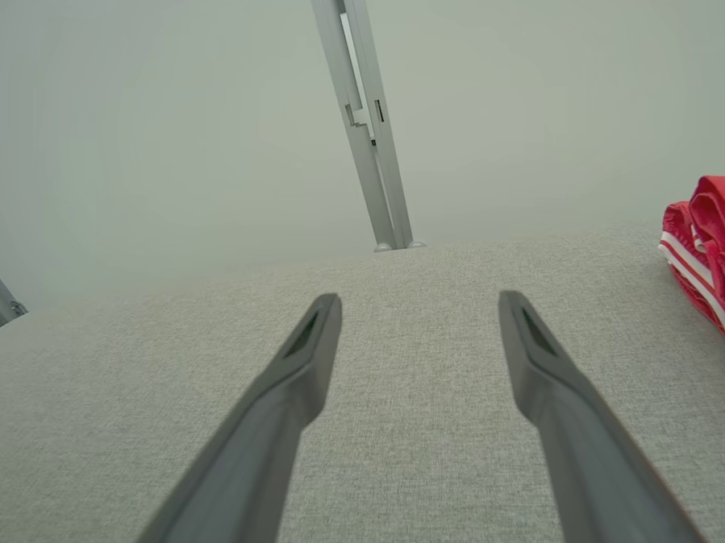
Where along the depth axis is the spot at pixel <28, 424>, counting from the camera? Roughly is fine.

Close to 34 cm.

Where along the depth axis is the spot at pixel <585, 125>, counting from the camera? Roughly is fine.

Close to 60 cm.

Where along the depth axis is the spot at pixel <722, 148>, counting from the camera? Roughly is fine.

Close to 57 cm.

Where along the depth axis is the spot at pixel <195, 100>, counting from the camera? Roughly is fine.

Close to 73 cm.

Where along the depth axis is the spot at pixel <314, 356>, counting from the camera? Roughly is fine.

Close to 9 cm.

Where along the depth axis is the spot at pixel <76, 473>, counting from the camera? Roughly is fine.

Close to 28 cm.

